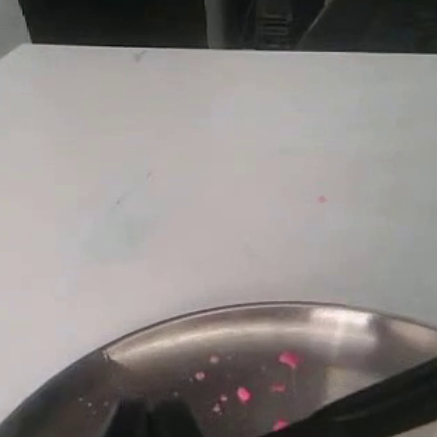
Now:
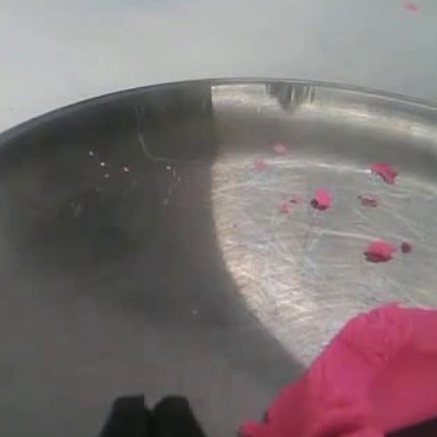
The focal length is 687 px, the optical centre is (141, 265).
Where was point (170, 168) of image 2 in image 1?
[136, 395]
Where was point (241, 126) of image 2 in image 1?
[183, 350]
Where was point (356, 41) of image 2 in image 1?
[278, 244]
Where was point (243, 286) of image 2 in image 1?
out of view
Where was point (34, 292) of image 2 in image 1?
out of view
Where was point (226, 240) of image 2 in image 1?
out of view
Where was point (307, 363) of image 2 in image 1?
out of view
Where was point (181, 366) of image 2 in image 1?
out of view
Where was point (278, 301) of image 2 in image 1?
out of view
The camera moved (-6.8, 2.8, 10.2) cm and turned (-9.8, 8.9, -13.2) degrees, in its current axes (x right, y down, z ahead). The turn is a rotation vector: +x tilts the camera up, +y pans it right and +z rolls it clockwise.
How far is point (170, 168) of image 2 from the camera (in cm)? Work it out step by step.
Match in image 1: (136, 395)
Lens distortion: small
Corrected for the turn = (136, 395) rotated by (9.8, -8.9, 13.2) degrees = (14, 261)
Parallax in x = 14 - 170 = -156 px
Pixels from centre = 14 - 141 = -127 px
Depth = (focal length * move right - pixels from centre * move ahead) / parallax = (687 * (-6.8) - (-127) * 10.2) / (-156) = (-4671.6 - (-1295.4)) / (-156) = -3376.2 / (-156) = 21.6 cm
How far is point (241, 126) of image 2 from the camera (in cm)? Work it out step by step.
Match in image 1: (183, 350)
Lens distortion: small
Corrected for the turn = (183, 350) rotated by (9.8, -8.9, 13.2) degrees = (70, 228)
Parallax in x = 70 - 241 = -171 px
Pixels from centre = 70 - 141 = -71 px
Depth = (focal length * move right - pixels from centre * move ahead) / parallax = (687 * (-6.8) - (-71) * 10.2) / (-171) = (-4671.6 - (-724.2)) / (-171) = -3947.4 / (-171) = 23.1 cm
